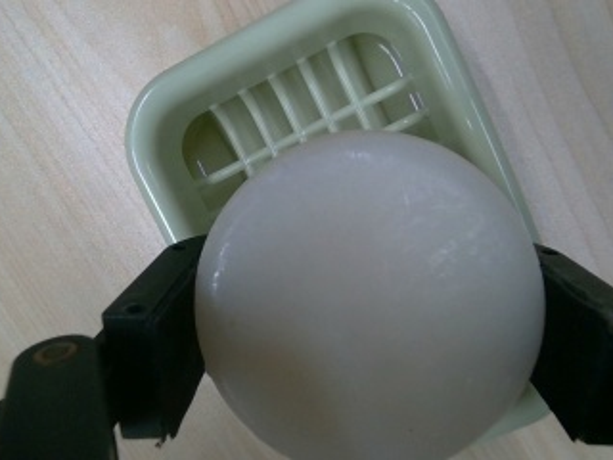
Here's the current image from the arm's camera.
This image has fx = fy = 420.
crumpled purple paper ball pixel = crumpled purple paper ball not found
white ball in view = yes
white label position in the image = not visible
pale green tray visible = yes
